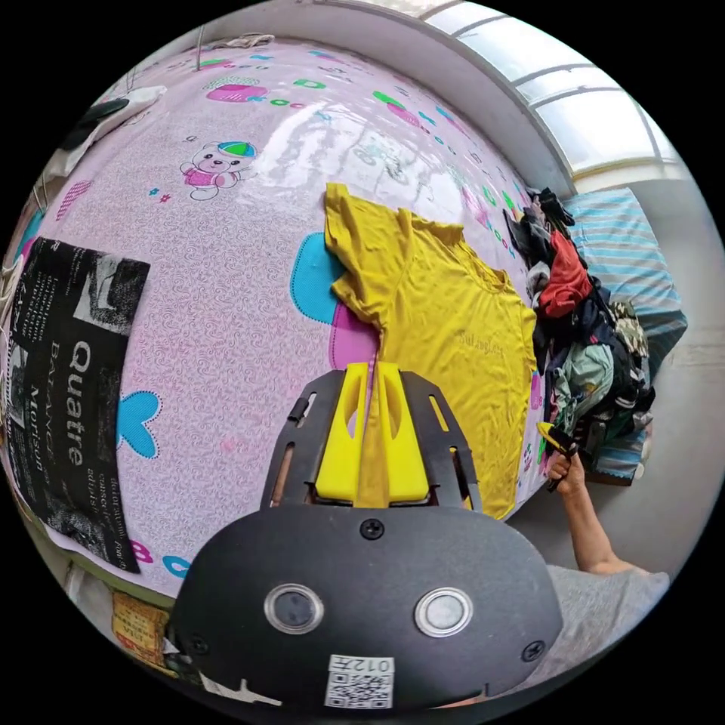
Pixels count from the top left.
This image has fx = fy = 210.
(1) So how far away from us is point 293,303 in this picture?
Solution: 8.5 inches
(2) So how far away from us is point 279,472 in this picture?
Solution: 2.6 inches
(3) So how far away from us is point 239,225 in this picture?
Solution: 7.1 inches
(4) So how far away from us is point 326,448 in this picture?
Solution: 2.9 inches
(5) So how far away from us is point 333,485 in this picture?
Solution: 2.5 inches
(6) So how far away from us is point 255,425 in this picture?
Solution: 7.7 inches
